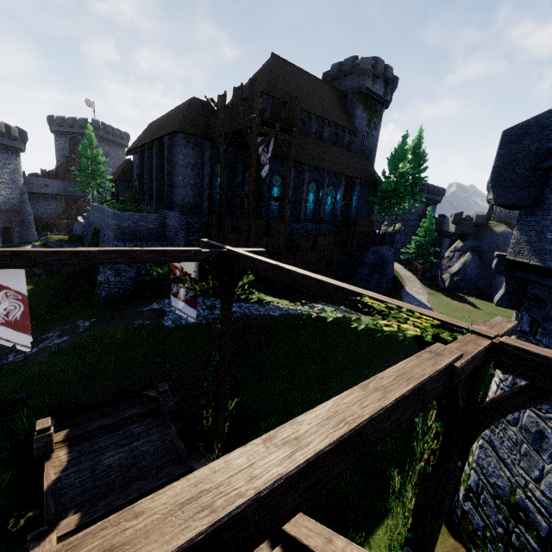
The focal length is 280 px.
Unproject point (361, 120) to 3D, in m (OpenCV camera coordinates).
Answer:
(11.37, -20.62, 36.56)

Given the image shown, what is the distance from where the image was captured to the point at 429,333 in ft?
9.99

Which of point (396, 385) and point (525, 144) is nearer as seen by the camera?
point (396, 385)

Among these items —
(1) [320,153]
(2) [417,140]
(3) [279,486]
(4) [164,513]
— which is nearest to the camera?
(4) [164,513]

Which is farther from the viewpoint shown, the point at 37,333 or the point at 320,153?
the point at 320,153

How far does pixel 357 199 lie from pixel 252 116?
2145cm

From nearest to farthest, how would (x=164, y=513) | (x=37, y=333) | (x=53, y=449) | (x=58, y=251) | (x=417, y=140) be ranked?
(x=164, y=513)
(x=58, y=251)
(x=53, y=449)
(x=37, y=333)
(x=417, y=140)

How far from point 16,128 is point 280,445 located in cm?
5908

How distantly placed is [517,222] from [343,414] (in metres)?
8.08

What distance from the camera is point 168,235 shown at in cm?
2059

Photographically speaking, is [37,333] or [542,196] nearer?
[542,196]

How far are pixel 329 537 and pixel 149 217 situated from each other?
2028cm

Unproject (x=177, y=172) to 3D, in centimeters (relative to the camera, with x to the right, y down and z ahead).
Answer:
(-767, -807, 2144)

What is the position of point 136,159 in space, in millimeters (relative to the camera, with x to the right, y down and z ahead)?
(-15385, -12908, 30484)

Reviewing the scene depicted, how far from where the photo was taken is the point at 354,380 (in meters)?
15.4

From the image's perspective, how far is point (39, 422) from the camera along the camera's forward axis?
7.18m

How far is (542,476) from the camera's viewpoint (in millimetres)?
6008

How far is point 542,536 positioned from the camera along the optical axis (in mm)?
5875

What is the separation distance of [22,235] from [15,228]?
64.5 inches

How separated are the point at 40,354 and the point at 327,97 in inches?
1472

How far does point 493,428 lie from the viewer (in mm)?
7562

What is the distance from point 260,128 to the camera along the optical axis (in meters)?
16.6

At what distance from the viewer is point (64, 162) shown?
57.1m
